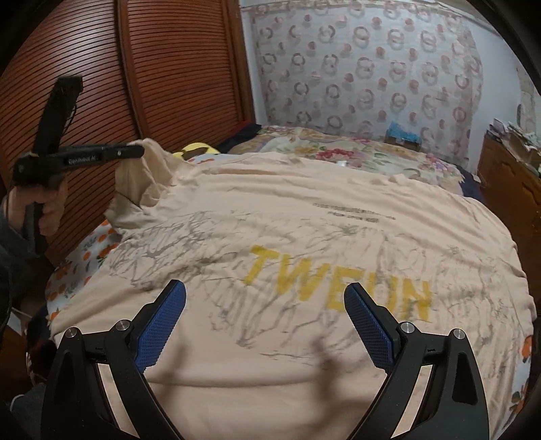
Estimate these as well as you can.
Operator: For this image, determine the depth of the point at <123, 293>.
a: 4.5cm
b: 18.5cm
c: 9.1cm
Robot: b
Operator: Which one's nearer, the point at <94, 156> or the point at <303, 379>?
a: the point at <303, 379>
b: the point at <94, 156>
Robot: a
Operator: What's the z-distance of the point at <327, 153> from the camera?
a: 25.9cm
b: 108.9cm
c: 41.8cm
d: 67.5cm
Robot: b
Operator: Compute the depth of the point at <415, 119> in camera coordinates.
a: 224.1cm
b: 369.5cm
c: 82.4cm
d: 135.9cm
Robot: d
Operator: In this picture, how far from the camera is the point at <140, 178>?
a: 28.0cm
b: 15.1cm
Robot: a
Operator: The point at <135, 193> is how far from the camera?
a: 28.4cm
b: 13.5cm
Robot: a
